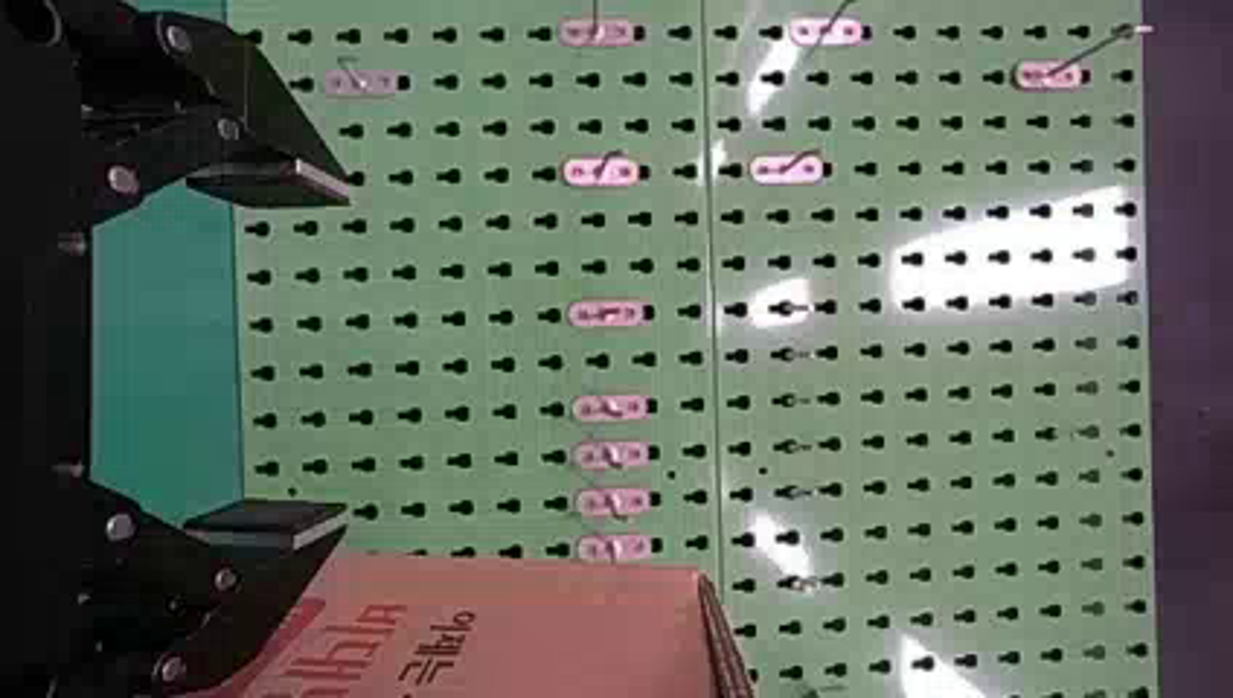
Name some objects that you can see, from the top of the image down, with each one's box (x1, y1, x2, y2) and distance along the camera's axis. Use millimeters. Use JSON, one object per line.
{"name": "green pegboard", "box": [230, 0, 1154, 698], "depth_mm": 684}
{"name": "pink pegboard hook", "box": [558, 17, 637, 47], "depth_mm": 664}
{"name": "pink pegboard hook", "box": [788, 17, 867, 49], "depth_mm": 674}
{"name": "pink pegboard hook", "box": [1015, 61, 1085, 93], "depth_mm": 686}
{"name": "pink pegboard hook", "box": [750, 148, 826, 186], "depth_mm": 675}
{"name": "pink pegboard hook", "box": [561, 151, 643, 189], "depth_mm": 667}
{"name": "pink pegboard hook", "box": [570, 300, 648, 329], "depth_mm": 669}
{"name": "pink pegboard hook", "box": [573, 396, 648, 422], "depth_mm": 672}
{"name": "pink pegboard hook", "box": [573, 442, 651, 471], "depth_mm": 674}
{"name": "pink pegboard hook", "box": [576, 489, 651, 521], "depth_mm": 678}
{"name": "pink pegboard hook", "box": [576, 535, 654, 561], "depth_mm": 678}

